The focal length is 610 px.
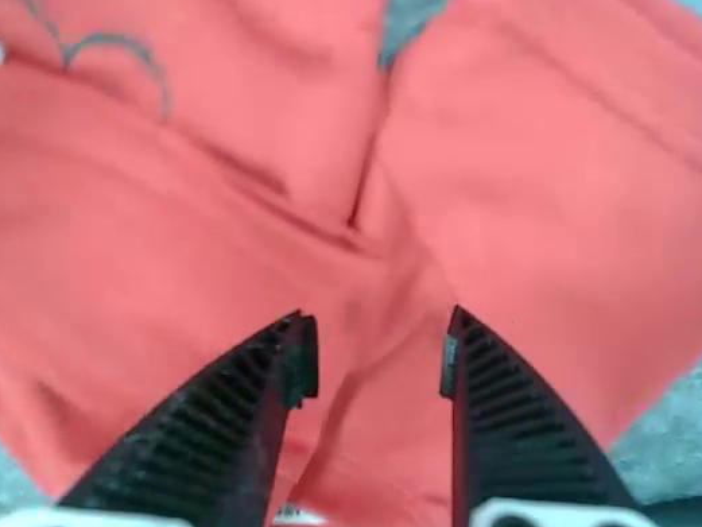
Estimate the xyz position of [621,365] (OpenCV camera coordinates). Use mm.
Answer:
(78, 29, 177)

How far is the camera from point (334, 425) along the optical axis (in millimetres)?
192

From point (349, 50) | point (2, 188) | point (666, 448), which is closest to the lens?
point (349, 50)

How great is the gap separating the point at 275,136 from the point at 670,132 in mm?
93

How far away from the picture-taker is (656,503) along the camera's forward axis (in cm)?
20.5

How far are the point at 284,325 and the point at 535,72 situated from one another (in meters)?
0.08

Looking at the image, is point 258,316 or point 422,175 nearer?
point 422,175

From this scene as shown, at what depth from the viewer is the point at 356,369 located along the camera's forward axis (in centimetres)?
18.2

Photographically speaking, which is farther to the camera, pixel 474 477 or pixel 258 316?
pixel 258 316

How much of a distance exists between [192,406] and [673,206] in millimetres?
123

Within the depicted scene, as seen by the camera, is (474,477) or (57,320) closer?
(474,477)

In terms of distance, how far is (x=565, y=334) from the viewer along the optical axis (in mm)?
173

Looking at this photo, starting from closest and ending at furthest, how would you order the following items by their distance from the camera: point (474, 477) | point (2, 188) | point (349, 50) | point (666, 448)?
point (474, 477)
point (349, 50)
point (2, 188)
point (666, 448)

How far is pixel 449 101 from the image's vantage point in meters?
0.14

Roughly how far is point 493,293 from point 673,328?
51mm

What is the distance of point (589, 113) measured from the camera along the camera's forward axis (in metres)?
0.14

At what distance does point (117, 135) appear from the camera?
0.15m

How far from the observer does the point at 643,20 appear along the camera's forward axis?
13.0 centimetres

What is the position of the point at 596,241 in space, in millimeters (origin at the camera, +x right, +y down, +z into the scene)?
(63, -6, 158)

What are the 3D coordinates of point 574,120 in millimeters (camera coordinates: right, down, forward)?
(52, -33, 143)

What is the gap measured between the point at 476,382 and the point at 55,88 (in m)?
0.12

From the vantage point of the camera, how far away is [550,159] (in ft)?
0.48

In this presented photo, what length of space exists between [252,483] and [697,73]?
125 millimetres
